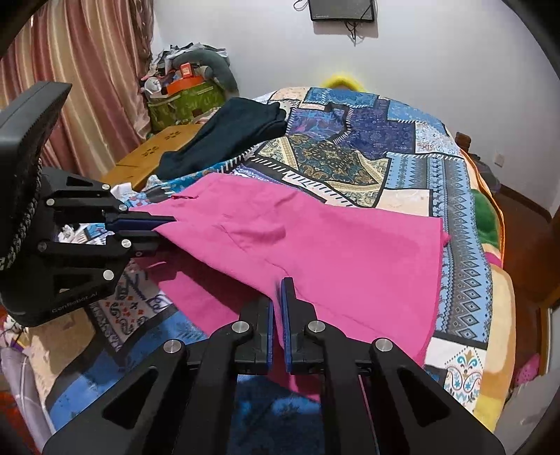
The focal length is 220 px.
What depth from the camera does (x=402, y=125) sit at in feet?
1.51

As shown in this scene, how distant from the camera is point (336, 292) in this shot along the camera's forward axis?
17.1 centimetres

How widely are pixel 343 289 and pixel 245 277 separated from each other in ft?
0.30

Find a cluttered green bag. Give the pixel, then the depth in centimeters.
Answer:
(186, 98), 129.5 centimeters

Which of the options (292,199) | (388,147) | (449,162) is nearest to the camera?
(292,199)

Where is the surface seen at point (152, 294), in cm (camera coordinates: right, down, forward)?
(-9.5, 4.9, 14.6)

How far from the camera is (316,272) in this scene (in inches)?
7.40

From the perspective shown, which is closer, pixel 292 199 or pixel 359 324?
pixel 359 324

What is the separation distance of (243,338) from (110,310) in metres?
0.13

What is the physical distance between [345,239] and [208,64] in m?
1.78

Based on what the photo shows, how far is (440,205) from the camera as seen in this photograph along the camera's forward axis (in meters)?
0.28

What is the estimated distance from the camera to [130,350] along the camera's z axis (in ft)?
0.35

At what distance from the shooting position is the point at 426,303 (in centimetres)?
15.0

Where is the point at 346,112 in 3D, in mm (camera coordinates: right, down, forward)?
(226, -369, 571)

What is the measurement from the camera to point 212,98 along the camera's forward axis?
58.85 inches

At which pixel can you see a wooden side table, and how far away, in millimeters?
(154, 154), 727 millimeters

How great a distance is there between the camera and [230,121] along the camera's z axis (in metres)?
0.52

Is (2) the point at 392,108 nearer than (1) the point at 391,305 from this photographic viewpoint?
No

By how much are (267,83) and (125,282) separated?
1.74 meters
